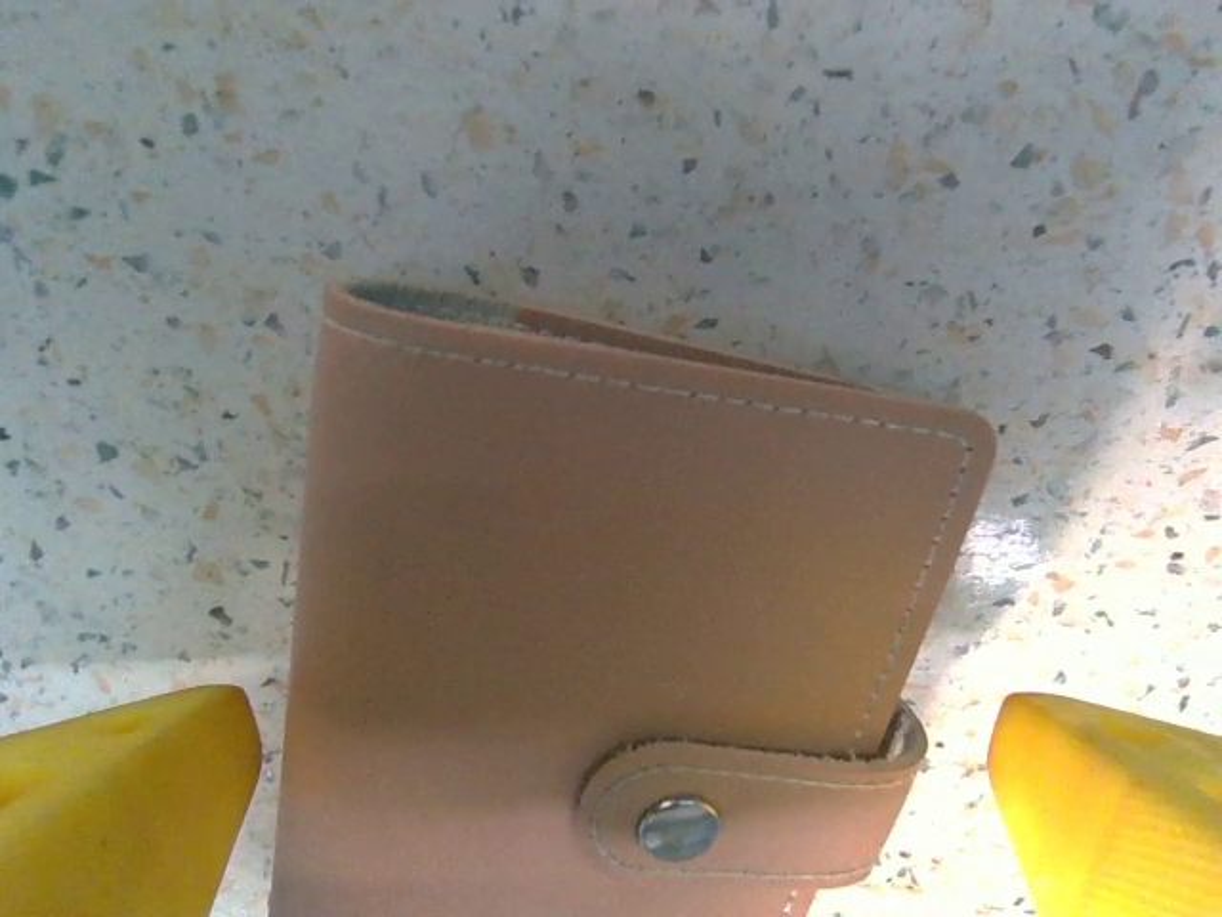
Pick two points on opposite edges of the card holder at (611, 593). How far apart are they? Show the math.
Physical size ≈ 7.0 cm
Edges: (299, 598), (917, 650)
Apparent size = √((917 − 299)² + (650 − 598)²) = 620 px
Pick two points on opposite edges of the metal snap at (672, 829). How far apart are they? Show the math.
Physical size ≈ 1.0 cm
Edges: (636, 829), (720, 829)
Apparent size = 720 − 636 = 84 px
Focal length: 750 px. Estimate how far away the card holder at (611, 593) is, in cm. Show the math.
Distance = focal length × physical size / apparent size = 750 × 7.0 / 620 = 8.5 cm
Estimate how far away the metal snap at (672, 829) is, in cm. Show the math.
Distance = focal length × physical size / apparent size = 750 × 1.0 / 84 = 8.9 cm
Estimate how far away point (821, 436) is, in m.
0.08
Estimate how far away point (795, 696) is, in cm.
8.6
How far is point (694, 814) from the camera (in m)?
0.09
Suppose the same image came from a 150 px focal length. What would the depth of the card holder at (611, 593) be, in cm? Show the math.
Distance = focal length × physical size / apparent size = 150 × 7.0 / 620 = 1.7 cm
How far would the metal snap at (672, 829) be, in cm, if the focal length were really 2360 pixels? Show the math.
Distance = focal length × physical size / apparent size = 2360 × 1.0 / 84 = 28.1 cm
